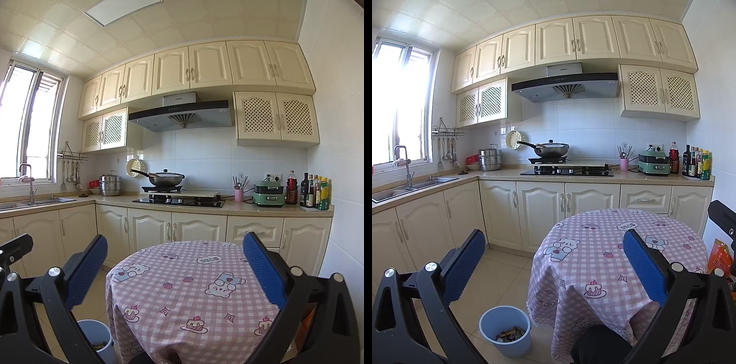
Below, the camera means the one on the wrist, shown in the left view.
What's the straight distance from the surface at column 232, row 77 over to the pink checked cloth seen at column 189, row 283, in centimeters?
149.0 cm
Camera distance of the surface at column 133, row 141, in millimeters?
1856 mm
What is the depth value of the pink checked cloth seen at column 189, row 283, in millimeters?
439 mm
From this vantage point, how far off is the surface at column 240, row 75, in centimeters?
121.4 cm
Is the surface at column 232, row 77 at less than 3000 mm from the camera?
yep
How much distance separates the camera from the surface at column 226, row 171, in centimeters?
171.2 cm
